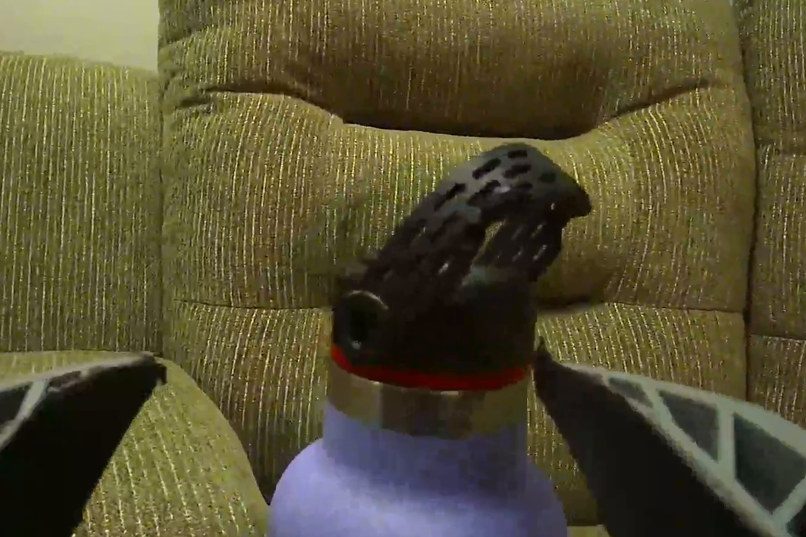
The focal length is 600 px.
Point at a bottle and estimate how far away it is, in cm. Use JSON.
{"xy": [418, 533], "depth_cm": 11.4}
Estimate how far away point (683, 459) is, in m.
0.07
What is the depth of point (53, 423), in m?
0.08
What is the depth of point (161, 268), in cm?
68.1
